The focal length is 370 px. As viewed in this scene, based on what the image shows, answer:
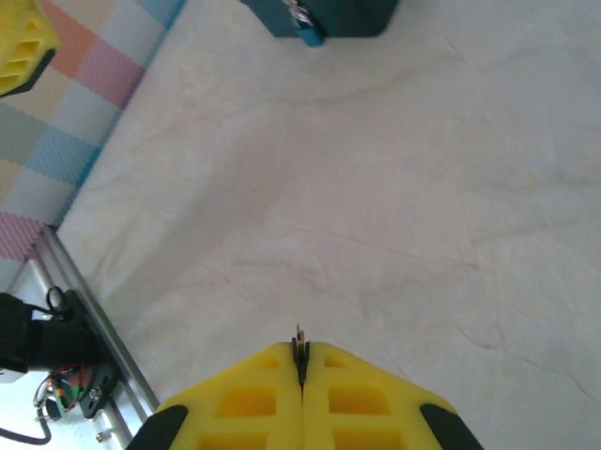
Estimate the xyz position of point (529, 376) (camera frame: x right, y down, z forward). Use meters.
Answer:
(0.144, 0.093, 0.225)

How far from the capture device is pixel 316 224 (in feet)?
1.14

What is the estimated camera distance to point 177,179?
49.4 cm

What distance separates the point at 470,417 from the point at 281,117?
33.3 centimetres

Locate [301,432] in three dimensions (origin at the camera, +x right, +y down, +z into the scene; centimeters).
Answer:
(0.1, 3.2, 5.6)

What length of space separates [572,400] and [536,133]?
0.18 metres

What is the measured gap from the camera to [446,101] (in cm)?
31.1

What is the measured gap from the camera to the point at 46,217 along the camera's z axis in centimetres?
69.2

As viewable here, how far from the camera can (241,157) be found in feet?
1.43

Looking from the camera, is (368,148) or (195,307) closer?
(368,148)

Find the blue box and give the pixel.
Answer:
(352, 11)

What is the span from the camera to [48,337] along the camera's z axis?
441mm

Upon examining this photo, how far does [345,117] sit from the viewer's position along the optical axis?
0.37 metres

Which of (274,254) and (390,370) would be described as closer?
(390,370)

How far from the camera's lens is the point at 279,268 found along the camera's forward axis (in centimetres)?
35.6

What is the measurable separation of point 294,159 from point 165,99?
1.010 ft

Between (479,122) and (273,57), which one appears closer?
(479,122)

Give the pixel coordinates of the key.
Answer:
(300, 341)

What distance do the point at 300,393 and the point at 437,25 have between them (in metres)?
0.37
